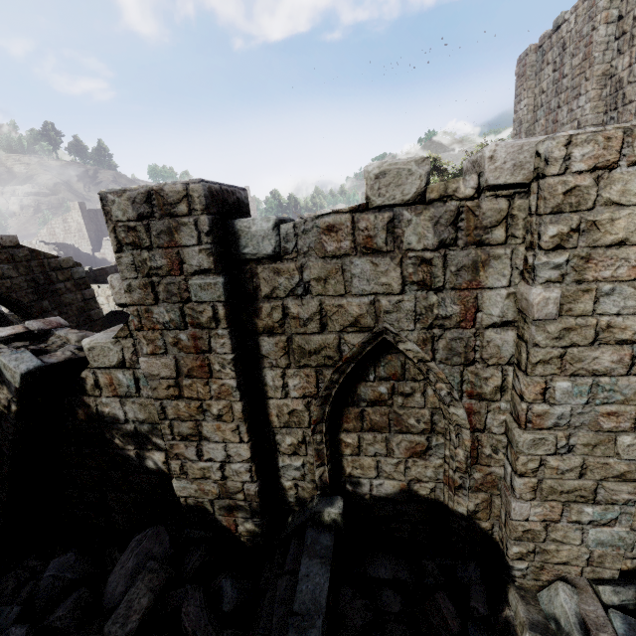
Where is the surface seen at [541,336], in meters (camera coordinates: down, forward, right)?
(0.19, 3.28, 2.30)

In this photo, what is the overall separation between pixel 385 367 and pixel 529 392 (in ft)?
5.38

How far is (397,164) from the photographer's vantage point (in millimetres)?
3307

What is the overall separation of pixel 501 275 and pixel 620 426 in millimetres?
2049

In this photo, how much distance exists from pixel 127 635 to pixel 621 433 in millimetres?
6194

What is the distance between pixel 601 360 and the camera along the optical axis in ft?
10.7

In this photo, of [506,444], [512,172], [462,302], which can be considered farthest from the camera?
[506,444]

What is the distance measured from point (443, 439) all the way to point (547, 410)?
56.5 inches

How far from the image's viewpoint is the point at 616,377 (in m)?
3.27

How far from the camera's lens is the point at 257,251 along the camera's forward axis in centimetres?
383

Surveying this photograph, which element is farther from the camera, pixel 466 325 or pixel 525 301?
pixel 466 325

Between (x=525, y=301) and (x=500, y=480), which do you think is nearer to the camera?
(x=525, y=301)

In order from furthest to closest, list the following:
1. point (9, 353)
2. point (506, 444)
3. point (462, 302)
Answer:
point (9, 353) → point (506, 444) → point (462, 302)

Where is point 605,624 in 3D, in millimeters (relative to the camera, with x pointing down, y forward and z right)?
(3370, 3496, 3163)

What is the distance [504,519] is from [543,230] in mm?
3735

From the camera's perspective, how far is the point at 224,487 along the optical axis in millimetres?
4633

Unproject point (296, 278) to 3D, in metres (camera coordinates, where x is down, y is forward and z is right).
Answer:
(-0.48, 3.88, -0.26)

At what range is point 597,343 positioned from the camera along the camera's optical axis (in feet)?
10.5

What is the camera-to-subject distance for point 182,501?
4855mm

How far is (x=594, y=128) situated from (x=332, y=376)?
11.6 ft

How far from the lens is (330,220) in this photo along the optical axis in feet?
11.9

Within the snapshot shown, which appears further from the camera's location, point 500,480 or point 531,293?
point 500,480

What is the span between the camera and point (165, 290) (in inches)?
151
